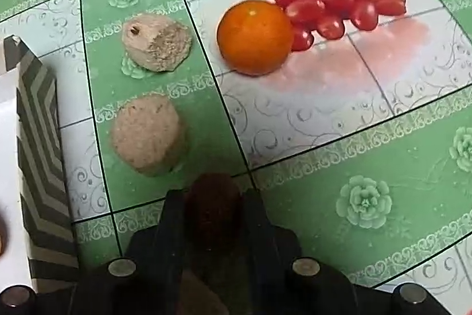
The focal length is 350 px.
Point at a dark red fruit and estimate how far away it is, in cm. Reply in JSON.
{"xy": [214, 210], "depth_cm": 11.6}
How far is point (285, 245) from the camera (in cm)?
9.1
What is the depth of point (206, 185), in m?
0.122
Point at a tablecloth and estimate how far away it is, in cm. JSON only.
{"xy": [402, 158], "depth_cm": 12.9}
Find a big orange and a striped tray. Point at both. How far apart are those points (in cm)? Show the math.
Big orange: pixel (256, 37), depth: about 13.6 cm
Striped tray: pixel (41, 135), depth: about 13.0 cm
Difference across the image: about 9.4 cm
Depth difference = 13.6 - 13.0 = 0.6 cm
Straight-line distance = sqrt(difference across the image^2 + depth difference^2) = sqrt(9.4^2 + 0.6^2) = 9.4 cm
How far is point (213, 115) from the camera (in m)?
0.149
